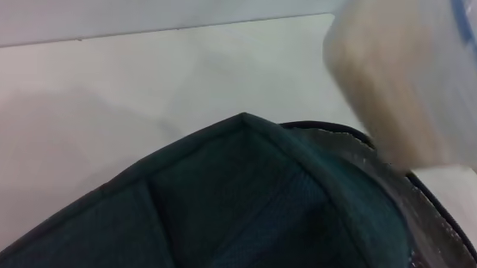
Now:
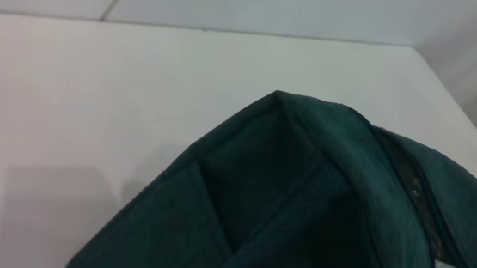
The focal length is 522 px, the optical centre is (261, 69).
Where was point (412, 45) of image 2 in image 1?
[328, 12]
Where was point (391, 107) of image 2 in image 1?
[305, 84]
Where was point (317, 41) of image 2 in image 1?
[219, 27]
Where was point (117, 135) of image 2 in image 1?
out of view
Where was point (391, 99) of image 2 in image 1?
[305, 75]
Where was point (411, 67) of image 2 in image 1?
[327, 36]
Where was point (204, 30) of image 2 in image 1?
[80, 39]
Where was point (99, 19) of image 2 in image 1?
out of view
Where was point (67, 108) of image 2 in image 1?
out of view
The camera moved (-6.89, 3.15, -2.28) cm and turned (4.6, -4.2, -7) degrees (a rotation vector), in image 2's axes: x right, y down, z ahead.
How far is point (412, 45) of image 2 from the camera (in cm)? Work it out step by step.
In image 1: (328, 12)
Lens distortion: small
Without the rotation = (328, 12) rotated by (-4.6, 4.2, 7) degrees = (371, 65)
Parallax in x = 371 − 412 = -41 px
Pixels from centre = 371 − 261 = 110 px
Depth = (focal length × move right − pixels from centre × move ahead) / parallax = (522 × (-6.89) − 110 × (-2.28)) / (-41) = (-3596.58 − (-250.8)) / (-41) = -3345.78 / (-41) = 81.6 cm
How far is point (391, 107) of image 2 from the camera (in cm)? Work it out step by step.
In image 1: (305, 84)
Lens distortion: small
Without the rotation = (305, 84) rotated by (-4.6, 4.2, 7) degrees = (339, 134)
Parallax in x = 339 − 391 = -52 px
Pixels from centre = 339 − 261 = 78 px
Depth = (focal length × move right − pixels from centre × move ahead) / parallax = (522 × (-6.89) − 78 × (-2.28)) / (-52) = (-3596.58 − (-177.84)) / (-52) = -3418.74 / (-52) = 65.7 cm
